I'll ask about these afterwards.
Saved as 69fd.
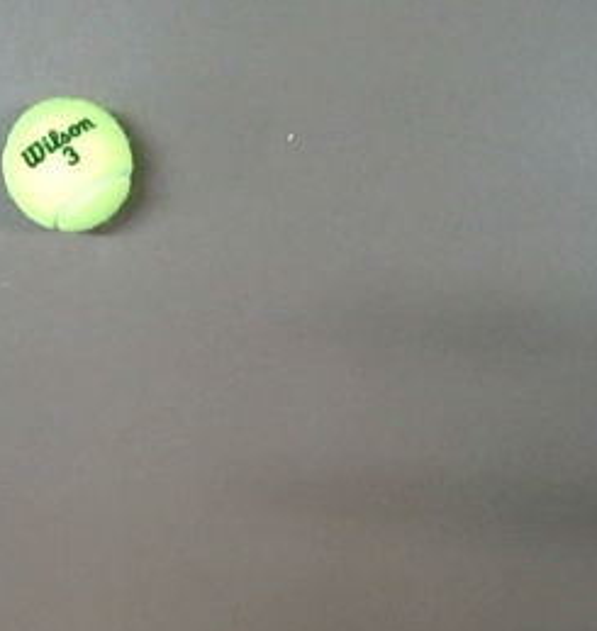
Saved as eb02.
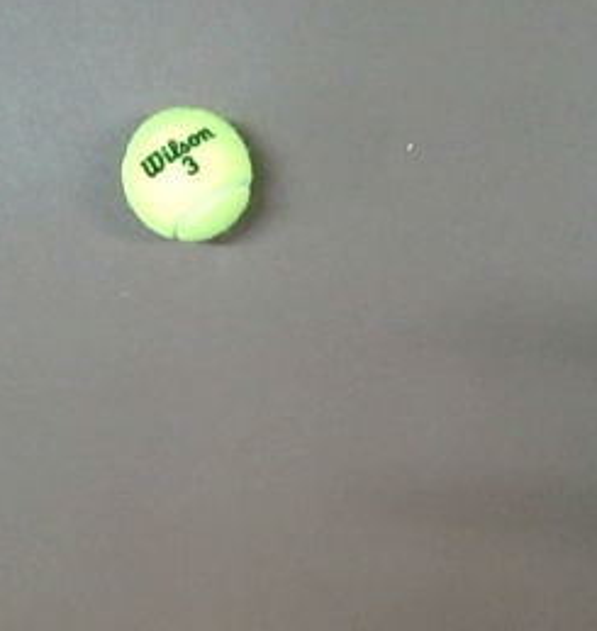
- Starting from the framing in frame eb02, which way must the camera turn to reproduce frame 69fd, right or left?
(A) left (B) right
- B
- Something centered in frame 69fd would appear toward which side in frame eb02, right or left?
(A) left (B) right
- B
